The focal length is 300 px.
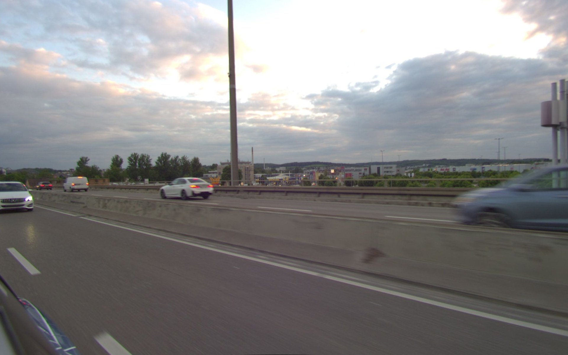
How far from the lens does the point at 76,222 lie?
439 inches

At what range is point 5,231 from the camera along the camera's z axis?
9148 mm

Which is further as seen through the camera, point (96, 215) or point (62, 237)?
point (96, 215)

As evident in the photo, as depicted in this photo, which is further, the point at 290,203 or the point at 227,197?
the point at 227,197

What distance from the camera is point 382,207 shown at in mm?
12787

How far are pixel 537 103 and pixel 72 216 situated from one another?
6577cm

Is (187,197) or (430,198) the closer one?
(430,198)

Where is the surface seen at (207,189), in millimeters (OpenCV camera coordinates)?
(-4352, 738, 17867)

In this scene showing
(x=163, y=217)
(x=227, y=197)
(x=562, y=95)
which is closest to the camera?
(x=163, y=217)

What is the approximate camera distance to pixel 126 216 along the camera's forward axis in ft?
37.6

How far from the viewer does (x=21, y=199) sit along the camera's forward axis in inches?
639

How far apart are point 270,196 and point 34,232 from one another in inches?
497

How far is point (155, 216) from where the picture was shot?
34.3 feet

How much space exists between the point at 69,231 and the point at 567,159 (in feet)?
211

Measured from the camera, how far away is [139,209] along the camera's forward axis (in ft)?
37.2

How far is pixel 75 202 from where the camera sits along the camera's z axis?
17083 mm

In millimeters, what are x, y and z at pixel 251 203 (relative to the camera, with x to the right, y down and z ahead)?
(-1535, 1424, 16011)

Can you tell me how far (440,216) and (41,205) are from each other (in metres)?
23.4

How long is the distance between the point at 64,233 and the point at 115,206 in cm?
453

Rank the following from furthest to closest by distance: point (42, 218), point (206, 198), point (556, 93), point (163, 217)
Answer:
point (556, 93) → point (206, 198) → point (42, 218) → point (163, 217)

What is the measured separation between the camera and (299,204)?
590 inches

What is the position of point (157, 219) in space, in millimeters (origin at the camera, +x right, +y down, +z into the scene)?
(-4197, 1436, 10152)

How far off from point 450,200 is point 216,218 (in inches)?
402
